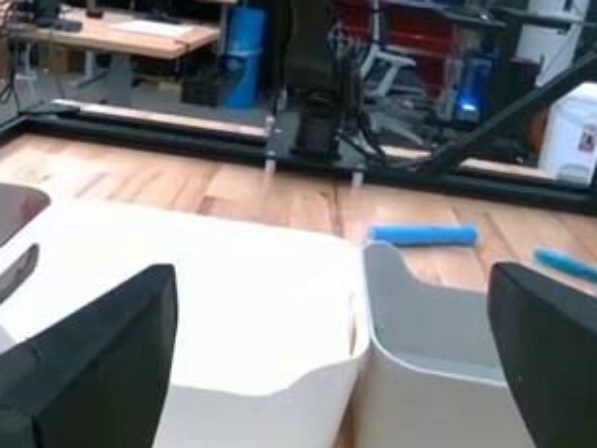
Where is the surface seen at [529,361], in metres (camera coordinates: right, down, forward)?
(0.035, 0.021, 0.095)

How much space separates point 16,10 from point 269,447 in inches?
77.85

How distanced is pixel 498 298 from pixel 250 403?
0.200 metres

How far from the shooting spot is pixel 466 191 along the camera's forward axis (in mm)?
797

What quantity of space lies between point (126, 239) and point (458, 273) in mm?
327

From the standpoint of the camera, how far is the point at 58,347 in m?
0.072

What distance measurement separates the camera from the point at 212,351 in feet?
1.298

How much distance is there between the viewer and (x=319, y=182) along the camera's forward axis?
77.5cm

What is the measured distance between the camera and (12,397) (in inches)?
2.41

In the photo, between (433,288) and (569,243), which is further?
(569,243)

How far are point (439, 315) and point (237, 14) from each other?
10.139 ft

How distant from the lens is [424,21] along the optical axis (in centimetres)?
366.9

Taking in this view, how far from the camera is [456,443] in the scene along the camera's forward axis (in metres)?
0.300

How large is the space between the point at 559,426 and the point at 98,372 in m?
0.063

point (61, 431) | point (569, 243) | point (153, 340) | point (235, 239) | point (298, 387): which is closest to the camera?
point (61, 431)

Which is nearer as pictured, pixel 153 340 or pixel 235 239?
pixel 153 340

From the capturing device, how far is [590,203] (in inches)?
31.00

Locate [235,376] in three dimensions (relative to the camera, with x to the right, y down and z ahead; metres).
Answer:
(-0.038, 0.092, 0.378)

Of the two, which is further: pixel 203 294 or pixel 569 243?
pixel 569 243

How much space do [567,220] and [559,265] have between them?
0.157 m

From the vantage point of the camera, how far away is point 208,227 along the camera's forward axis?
1.267ft

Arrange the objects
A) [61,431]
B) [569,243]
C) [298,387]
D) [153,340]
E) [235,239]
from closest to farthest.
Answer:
[61,431], [153,340], [298,387], [235,239], [569,243]

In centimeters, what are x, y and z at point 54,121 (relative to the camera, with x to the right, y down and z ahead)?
(-32.0, -13.5, 79.3)
